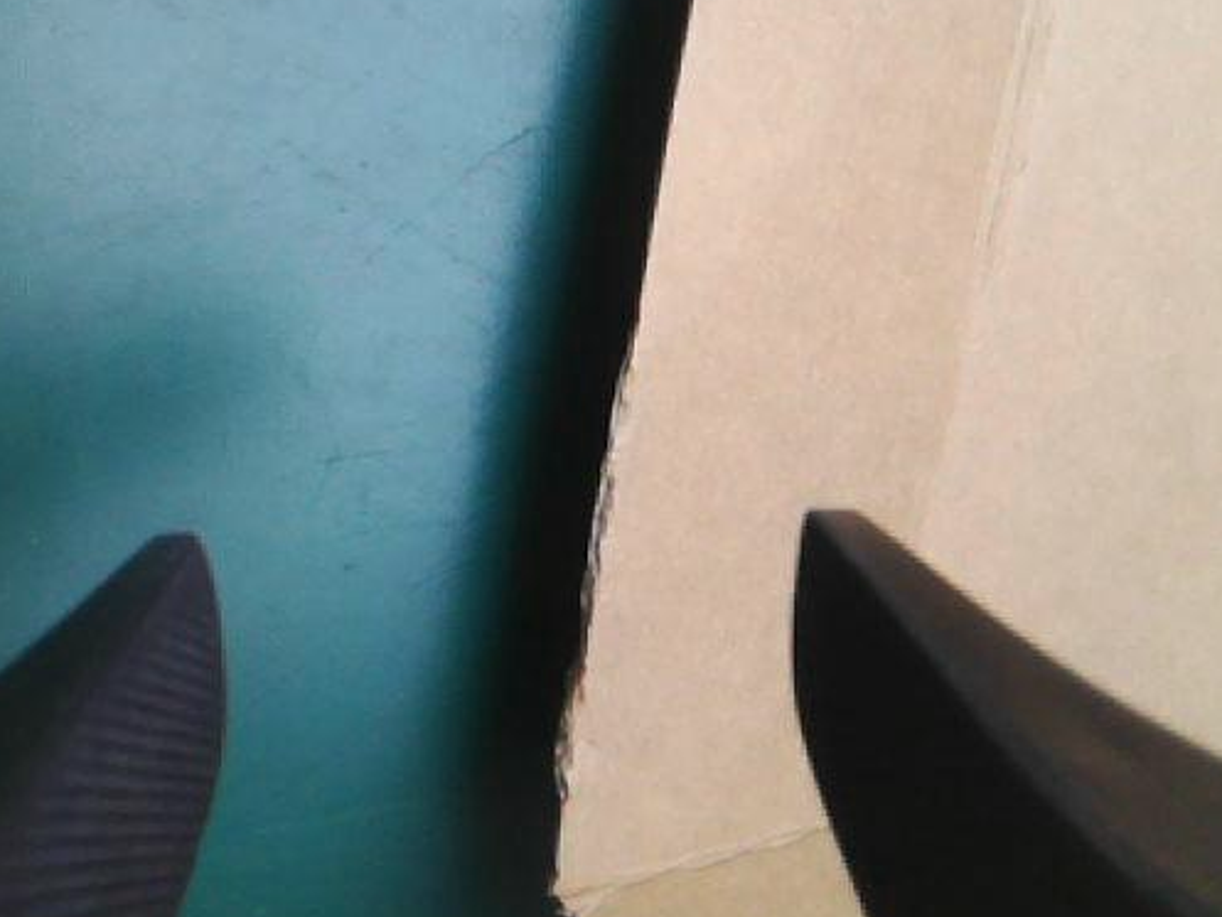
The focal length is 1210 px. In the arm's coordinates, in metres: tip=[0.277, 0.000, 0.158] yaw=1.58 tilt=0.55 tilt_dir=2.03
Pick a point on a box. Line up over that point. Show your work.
Box: at (874, 256)
Spot straight below the gripper: (243, 435)
Error right in the image ≈ 0.129 m
Error up in the image ≈ 0.020 m
Image right, in the arm's axes = (cos(yaw), sin(yaw)) = (cos(1.58), sin(1.58)) = (-0.009, 1.000)
Image up, in the arm's axes = (-sin(yaw), cos(yaw)) = (-1.000, -0.009)
Move = error right · image right + error up · image up = 0.129 · (-0.009, 1.000) + 0.020 · (-1.000, -0.009) = (-0.021, 0.129) m
New position = tip + move = (0.277, 0.000) + (-0.021, 0.129) = (0.256, 0.129) m
Distance to move = √((-0.021)² + 0.129²) = 0.131 m
Lined up to begin with (within 0.02 m)? 0.131 ≥ 0.02, so no
